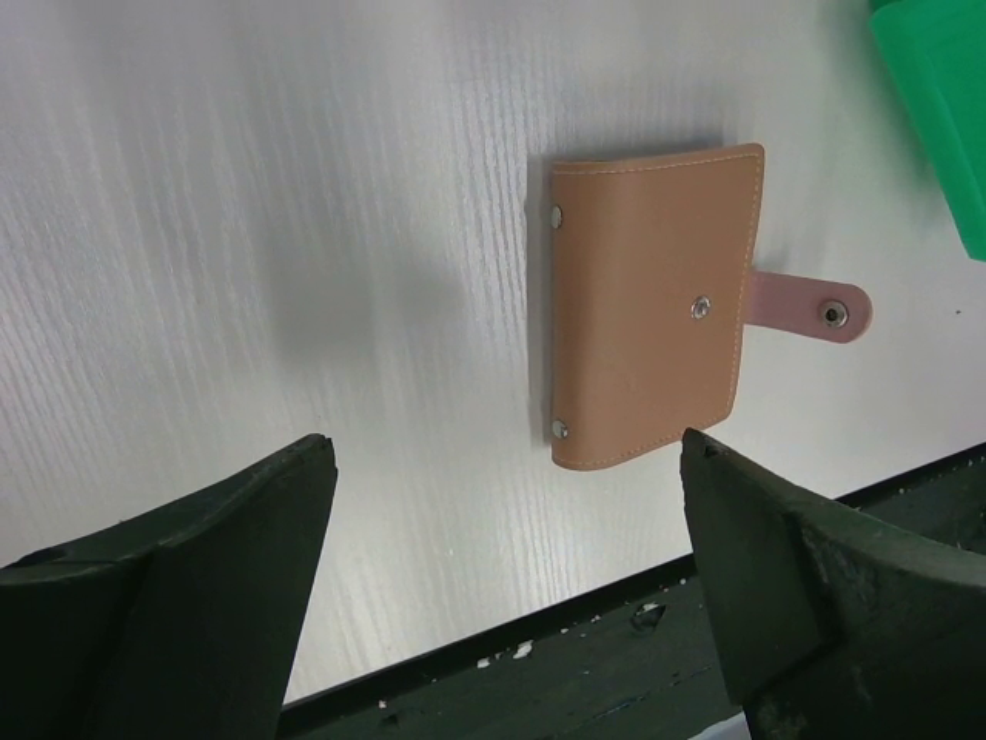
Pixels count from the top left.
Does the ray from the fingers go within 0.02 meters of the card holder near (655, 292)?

No.

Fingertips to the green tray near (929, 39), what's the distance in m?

0.185 meters.

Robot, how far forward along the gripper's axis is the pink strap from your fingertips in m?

0.080 meters.

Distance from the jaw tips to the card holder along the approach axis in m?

0.065 meters.

